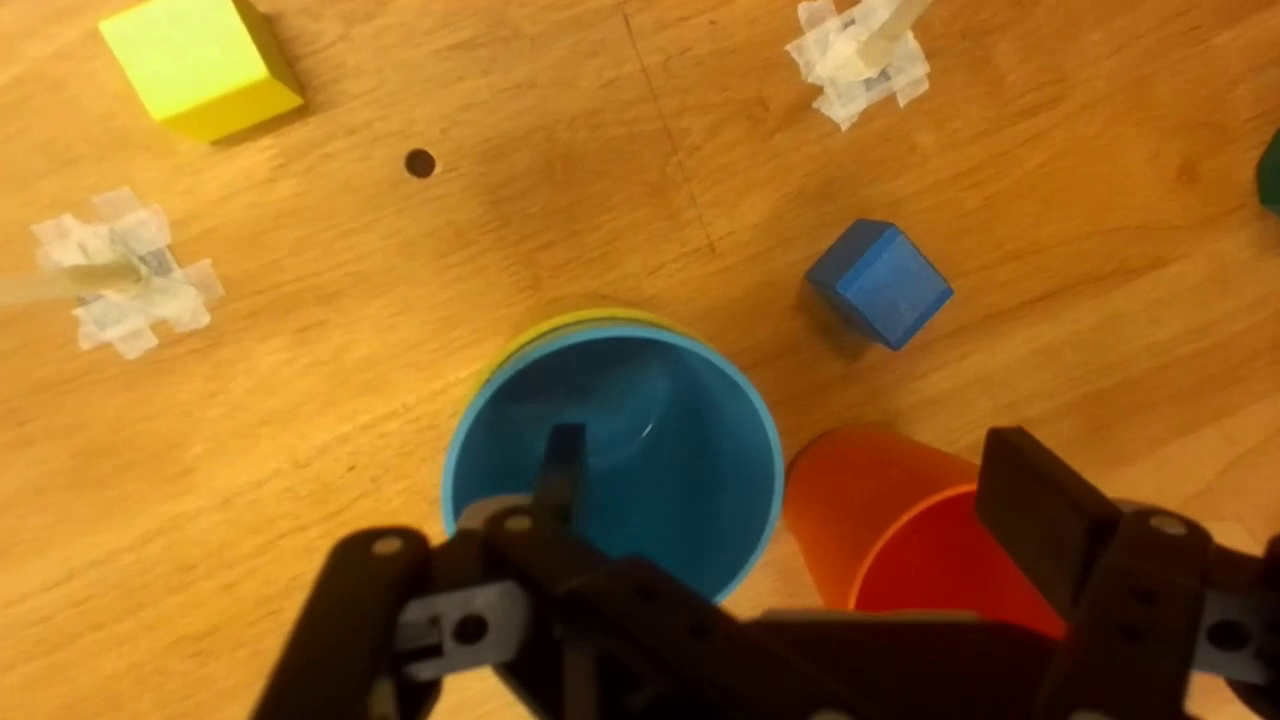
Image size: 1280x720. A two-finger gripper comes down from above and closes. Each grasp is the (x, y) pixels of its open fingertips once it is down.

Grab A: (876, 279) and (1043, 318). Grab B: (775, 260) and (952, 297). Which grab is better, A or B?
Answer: B

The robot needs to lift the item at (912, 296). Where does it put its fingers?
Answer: [[775, 211], [960, 325]]

